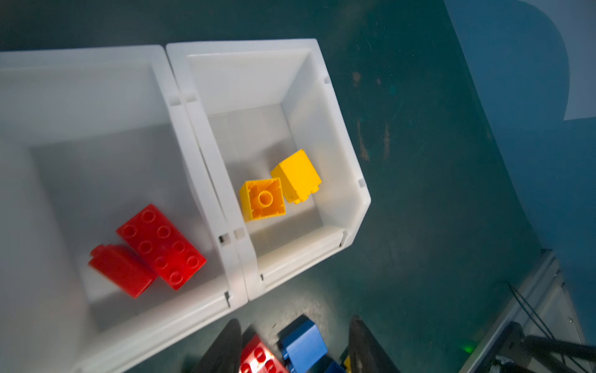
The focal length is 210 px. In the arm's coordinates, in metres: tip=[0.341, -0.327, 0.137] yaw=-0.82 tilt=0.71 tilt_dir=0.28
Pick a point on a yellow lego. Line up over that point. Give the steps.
Yellow lego: pixel (296, 172)
Spot straight below the gripper: (258, 283)
Offset right in the picture ≈ 0.041 m
Offset up in the picture ≈ 0.091 m
Picture right, in the arm's axes = (cos(yaw), sin(yaw)) = (cos(-0.82), sin(-0.82)) = (0.682, -0.731)
Picture up, in the arm's axes = (-sin(yaw), cos(yaw)) = (0.731, 0.682)
Move = offset right * picture right + offset up * picture up = 0.041 * (0.682, -0.731) + 0.091 * (0.731, 0.682) = (0.094, 0.032) m
Goal = tip + move = (0.341, -0.327) + (0.094, 0.032) = (0.435, -0.295) m
Length of the move = sqrt(0.094^2 + 0.032^2) = 0.099 m
Lined up already (within 0.02 m)? 0.099 >= 0.02, so no
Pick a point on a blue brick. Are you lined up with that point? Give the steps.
Blue brick: pixel (303, 345)
Spot straight below the gripper: (258, 283)
Offset right in the picture ≈ 0.057 m
Offset up in the picture ≈ -0.069 m
Picture right, in the arm's axes = (cos(yaw), sin(yaw)) = (cos(-0.82), sin(-0.82)) = (0.682, -0.731)
Picture up, in the arm's axes = (-sin(yaw), cos(yaw)) = (0.731, 0.682)
Move = offset right * picture right + offset up * picture up = 0.057 * (0.682, -0.731) + (-0.069) * (0.731, 0.682) = (-0.012, -0.089) m
Goal = tip + move = (0.341, -0.327) + (-0.012, -0.089) = (0.329, -0.416) m
Length of the move = sqrt((-0.012)^2 + (-0.089)^2) = 0.090 m
Lined up (within 0.02 m)? 0.090 >= 0.02, so no
